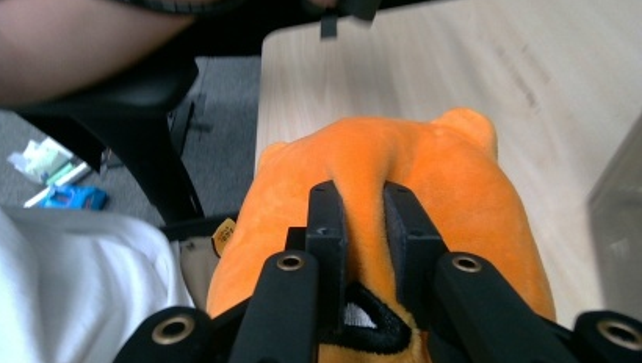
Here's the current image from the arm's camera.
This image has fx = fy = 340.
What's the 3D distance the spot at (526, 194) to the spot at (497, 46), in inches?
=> about 7 in
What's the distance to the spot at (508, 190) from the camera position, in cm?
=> about 10 cm
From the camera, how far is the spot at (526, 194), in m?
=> about 0.26 m
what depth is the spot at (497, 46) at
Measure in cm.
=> about 36 cm
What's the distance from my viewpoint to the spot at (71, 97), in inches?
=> about 13 in
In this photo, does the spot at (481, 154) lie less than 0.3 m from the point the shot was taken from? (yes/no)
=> yes
